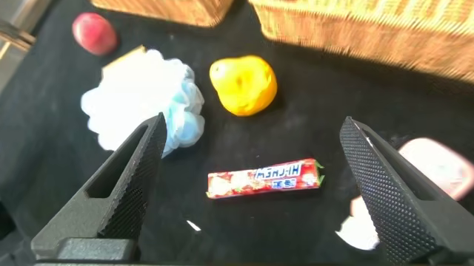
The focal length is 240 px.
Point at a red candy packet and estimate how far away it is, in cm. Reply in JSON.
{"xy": [293, 176], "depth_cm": 25.1}
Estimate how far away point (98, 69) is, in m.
0.485
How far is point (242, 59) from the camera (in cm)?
27.4
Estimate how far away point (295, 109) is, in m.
0.291
